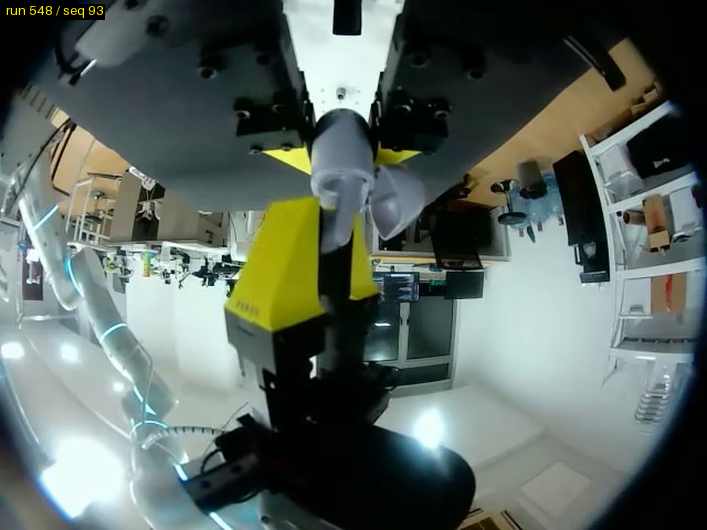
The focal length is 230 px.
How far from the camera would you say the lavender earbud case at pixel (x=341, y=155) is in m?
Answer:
0.08
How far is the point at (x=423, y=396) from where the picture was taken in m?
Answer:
2.58
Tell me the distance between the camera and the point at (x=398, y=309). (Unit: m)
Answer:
2.98
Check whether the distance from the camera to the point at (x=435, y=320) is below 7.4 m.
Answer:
Yep
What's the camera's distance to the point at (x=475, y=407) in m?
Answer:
2.02
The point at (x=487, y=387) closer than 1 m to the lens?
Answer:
Nope
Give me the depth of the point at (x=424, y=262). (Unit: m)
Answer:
2.36
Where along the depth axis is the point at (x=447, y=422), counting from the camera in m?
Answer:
1.87
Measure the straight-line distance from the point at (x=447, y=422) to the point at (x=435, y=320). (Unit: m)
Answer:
1.46
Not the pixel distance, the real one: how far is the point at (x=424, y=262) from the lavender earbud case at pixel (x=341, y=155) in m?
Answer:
2.44
